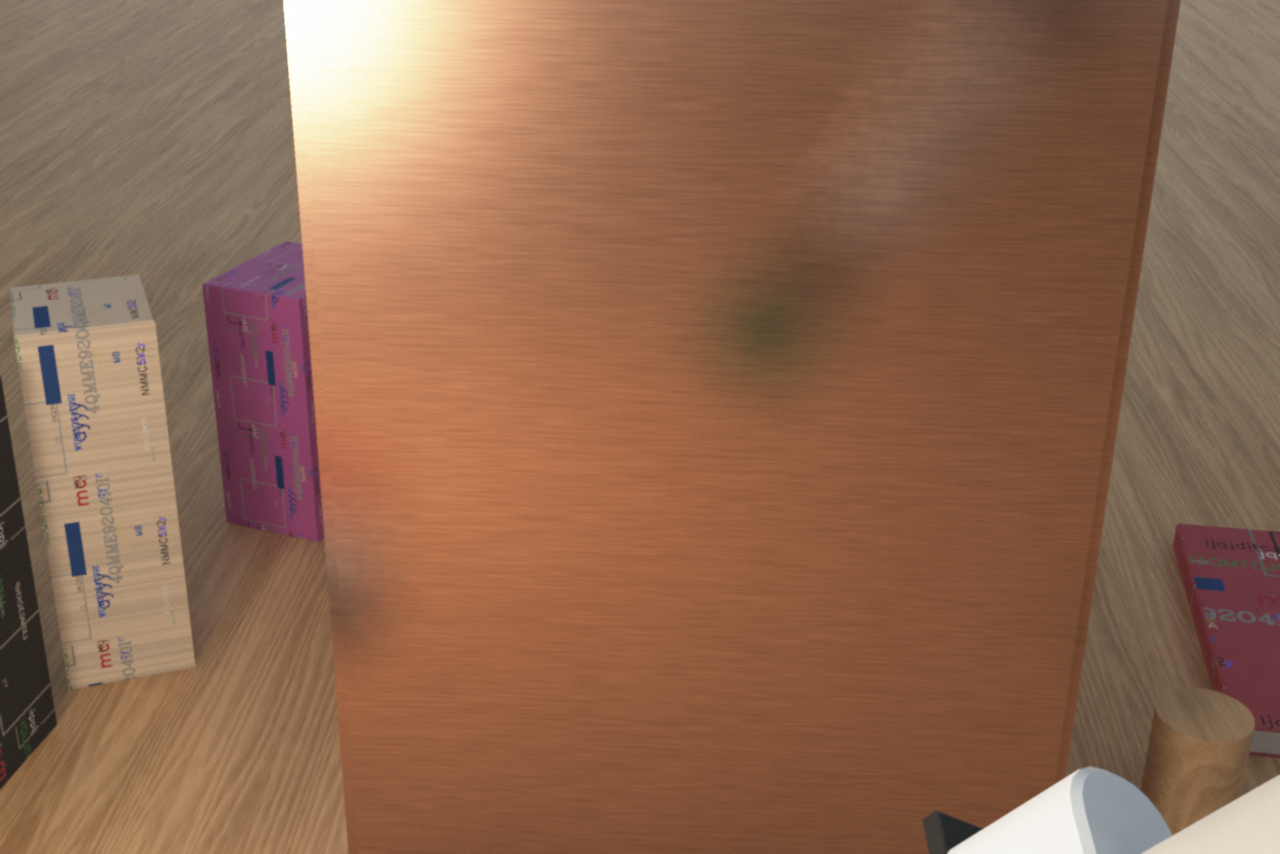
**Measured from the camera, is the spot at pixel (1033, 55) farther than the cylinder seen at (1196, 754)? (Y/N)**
N

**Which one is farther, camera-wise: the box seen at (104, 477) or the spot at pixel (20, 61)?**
the spot at pixel (20, 61)

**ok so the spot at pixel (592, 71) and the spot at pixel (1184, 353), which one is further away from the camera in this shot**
the spot at pixel (1184, 353)

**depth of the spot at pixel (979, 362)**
63.6 cm

